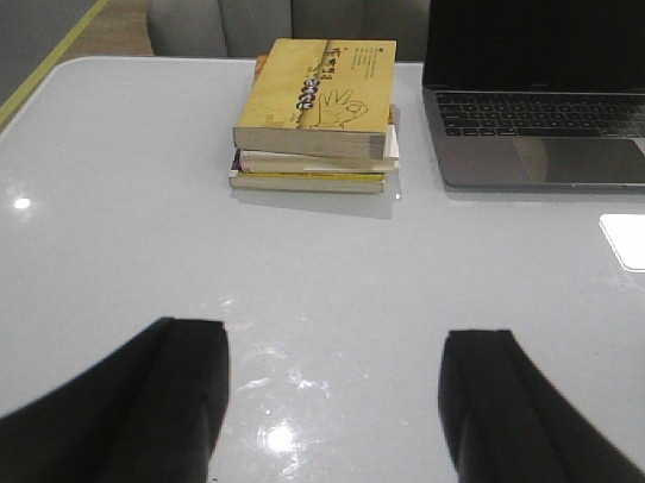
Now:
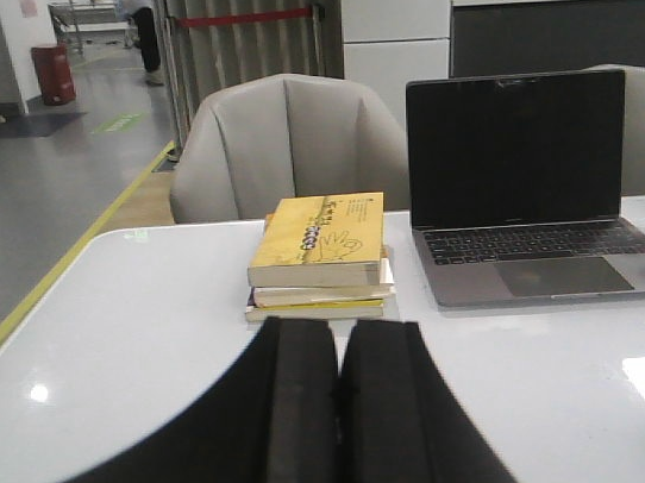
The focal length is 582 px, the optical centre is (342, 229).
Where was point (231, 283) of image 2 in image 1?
[215, 137]
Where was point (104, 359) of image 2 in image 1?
[71, 219]
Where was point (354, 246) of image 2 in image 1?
[357, 111]
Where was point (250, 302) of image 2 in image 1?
[235, 166]
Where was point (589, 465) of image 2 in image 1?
[591, 384]
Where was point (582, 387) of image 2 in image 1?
[593, 294]
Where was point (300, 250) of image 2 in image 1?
[295, 110]
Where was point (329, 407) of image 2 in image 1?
on the gripper
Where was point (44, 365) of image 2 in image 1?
[4, 220]
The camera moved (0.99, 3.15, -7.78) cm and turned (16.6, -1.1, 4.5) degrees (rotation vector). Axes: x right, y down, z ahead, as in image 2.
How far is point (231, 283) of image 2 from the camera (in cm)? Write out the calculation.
Same point in image 1: (215, 137)
Lens distortion: small
Corrected for the turn = (215, 137) rotated by (-16.6, 1.1, -4.5) degrees = (227, 317)
Parallax in y = 317 - 283 = 34 px
Pixels from centre = 317 - 229 = 88 px
Depth = (focal length * move down - pixels from centre * move ahead) / parallax = (582 * 3.15 - 88 * (-7.78)) / 34 = (1833.3 - (-684.64)) / 34 = 2517.94 / 34 = 74.1 cm
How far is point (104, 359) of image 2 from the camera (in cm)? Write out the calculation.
Same point in image 1: (71, 219)
Lens distortion: small
Corrected for the turn = (71, 219) rotated by (-16.6, 1.1, -4.5) degrees = (80, 413)
Parallax in y = 413 - 359 = 54 px
Pixels from centre = 413 - 229 = 184 px
Depth = (focal length * move down - pixels from centre * move ahead) / parallax = (582 * 3.15 - 184 * (-7.78)) / 54 = (1833.3 - (-1431.52)) / 54 = 3264.82 / 54 = 60.5 cm
